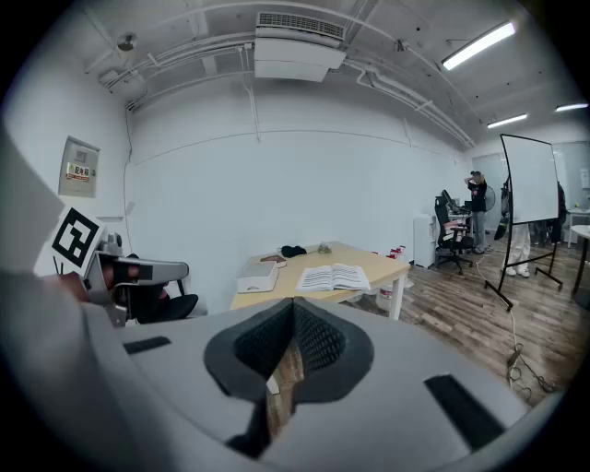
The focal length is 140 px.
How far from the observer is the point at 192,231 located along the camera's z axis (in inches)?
51.83

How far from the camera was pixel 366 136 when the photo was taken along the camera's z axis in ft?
5.613

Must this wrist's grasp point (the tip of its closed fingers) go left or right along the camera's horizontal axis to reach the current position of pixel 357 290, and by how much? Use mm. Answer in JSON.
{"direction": "right", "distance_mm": 311}

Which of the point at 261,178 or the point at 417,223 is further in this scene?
the point at 417,223

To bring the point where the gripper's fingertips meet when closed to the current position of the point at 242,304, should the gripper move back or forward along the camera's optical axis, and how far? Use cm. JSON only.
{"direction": "forward", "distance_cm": 48.8}

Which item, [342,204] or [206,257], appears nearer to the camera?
[206,257]

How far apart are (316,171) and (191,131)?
5.279ft

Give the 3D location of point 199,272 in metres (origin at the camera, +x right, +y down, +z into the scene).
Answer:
(-1.084, 0.459, 1.366)

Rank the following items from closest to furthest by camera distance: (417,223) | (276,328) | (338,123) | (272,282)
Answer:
1. (276,328)
2. (272,282)
3. (338,123)
4. (417,223)

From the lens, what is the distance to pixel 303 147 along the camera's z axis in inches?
60.08

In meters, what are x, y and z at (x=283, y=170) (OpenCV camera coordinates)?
(-0.134, -0.700, 1.496)

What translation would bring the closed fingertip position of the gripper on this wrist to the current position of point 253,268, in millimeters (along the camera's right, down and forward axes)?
(-257, 177, 728)

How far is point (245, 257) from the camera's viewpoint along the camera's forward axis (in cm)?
147.7

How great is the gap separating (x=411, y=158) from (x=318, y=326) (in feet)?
10.445

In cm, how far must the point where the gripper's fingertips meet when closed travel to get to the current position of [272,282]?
66.7

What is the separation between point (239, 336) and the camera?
0.183ft

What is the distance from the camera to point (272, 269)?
784 millimetres

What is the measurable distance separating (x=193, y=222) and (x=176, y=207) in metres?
0.270

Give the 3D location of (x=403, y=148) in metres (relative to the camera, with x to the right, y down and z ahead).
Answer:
(1.925, -1.483, 1.896)

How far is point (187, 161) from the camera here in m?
1.244

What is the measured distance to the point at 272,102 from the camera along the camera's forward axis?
1389 mm

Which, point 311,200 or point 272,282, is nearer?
point 272,282

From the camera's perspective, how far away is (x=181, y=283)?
1322mm

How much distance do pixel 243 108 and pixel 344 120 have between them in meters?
1.365

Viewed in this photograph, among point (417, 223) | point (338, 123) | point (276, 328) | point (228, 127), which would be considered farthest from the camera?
point (417, 223)

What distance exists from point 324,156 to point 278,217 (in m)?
0.957

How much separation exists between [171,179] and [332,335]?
1940 millimetres
